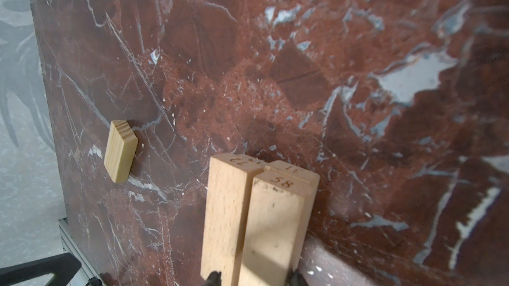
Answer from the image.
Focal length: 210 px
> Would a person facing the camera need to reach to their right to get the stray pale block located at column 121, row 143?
yes
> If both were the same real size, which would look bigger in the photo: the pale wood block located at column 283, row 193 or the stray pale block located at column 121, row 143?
the pale wood block
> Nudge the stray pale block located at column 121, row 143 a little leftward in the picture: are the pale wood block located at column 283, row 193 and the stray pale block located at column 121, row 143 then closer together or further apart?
further apart
